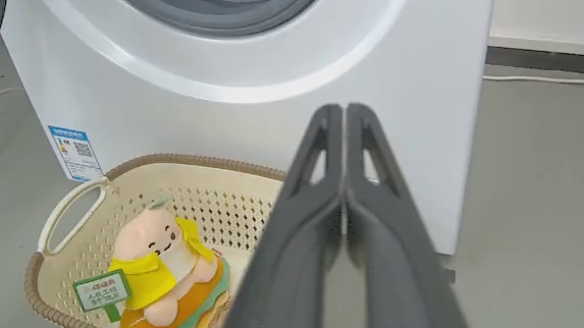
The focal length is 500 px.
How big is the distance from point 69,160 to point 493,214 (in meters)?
0.651

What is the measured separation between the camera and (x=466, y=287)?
2.182 feet

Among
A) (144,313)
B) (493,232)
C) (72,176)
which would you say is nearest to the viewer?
(144,313)

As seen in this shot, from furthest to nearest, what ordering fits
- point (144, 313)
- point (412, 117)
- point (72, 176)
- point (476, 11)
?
1. point (72, 176)
2. point (144, 313)
3. point (412, 117)
4. point (476, 11)

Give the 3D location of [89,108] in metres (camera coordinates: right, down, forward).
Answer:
(-0.279, -0.078, 0.705)

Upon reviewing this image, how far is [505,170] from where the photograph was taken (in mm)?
813

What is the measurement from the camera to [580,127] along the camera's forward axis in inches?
34.19

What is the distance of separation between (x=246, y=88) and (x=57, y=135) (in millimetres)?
343

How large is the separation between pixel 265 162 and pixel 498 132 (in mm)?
473

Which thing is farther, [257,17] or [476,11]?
[257,17]

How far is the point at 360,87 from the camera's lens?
1.718ft

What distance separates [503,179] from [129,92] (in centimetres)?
58.4

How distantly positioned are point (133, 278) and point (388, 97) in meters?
0.334

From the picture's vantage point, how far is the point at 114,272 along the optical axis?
55.4 cm

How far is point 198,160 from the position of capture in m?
0.660

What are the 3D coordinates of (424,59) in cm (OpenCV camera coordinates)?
(13.0, -10.3, 47.7)

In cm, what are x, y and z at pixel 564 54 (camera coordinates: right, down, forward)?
(54.8, -21.8, 94.8)

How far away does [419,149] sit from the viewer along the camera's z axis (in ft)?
1.828

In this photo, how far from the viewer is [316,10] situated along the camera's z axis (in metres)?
0.504

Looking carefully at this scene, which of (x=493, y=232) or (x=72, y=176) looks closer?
(x=493, y=232)

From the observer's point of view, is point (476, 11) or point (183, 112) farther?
point (183, 112)

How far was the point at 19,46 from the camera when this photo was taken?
667 mm

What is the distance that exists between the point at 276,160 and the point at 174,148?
0.494 ft
